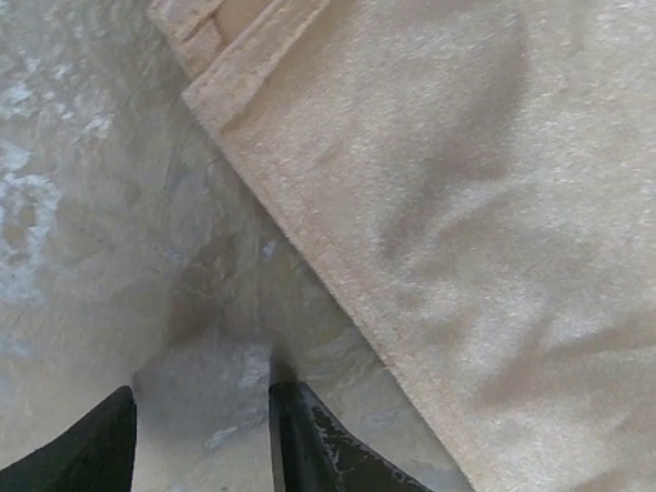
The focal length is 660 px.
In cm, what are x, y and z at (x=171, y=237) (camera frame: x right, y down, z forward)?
(-3.2, -0.2, 13.1)

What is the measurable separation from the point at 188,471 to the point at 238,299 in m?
0.051

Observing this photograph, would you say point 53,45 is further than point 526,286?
No

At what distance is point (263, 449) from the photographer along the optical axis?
0.156 m

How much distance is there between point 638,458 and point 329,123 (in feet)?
0.372

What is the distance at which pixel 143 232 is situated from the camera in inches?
5.10

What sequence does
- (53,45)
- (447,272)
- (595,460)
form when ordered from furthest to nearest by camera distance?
1. (595,460)
2. (447,272)
3. (53,45)

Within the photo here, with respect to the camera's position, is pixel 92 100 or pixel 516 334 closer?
pixel 92 100

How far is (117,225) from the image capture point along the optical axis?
0.421 feet

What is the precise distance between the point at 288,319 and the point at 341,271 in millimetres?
16

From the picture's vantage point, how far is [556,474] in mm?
166

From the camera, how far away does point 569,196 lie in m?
0.135

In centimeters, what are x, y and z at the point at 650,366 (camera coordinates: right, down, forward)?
(7.1, 2.7, 15.4)

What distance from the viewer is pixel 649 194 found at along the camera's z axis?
5.36 inches

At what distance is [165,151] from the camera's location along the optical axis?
123mm

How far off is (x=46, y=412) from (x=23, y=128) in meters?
0.068

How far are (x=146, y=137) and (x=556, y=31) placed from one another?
7.5 centimetres

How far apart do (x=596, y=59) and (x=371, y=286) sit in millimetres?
58

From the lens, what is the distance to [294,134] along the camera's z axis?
4.88 inches

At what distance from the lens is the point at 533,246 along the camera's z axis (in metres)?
0.139

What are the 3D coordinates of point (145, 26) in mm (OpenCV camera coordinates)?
(-32, -38, 114)

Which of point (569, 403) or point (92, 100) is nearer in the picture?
point (92, 100)

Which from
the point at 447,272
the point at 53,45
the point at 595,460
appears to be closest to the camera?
the point at 53,45
